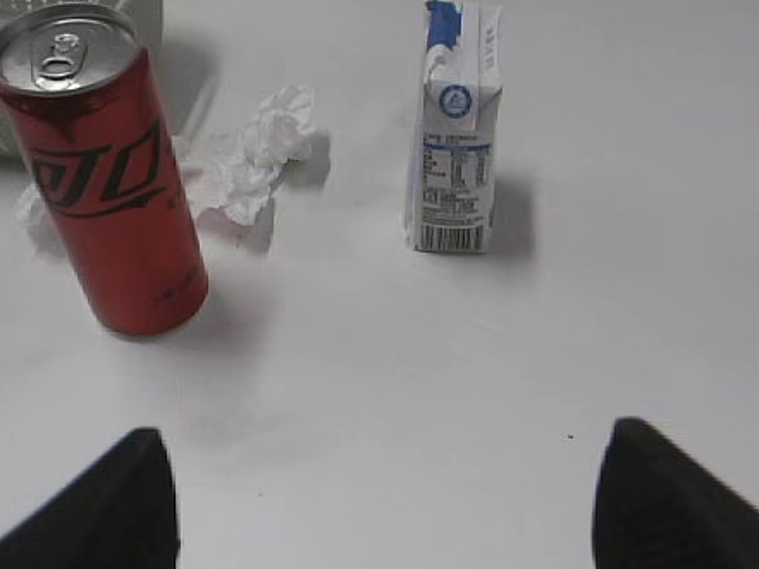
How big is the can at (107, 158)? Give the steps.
Real size ≈ 14.4 cm
Endpoints: (45, 8), (176, 326)
Size in the image = √((176 − 45)² + (326 − 8)²) = 344 px
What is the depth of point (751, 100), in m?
0.513
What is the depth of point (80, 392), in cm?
37.3
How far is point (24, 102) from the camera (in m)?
0.291
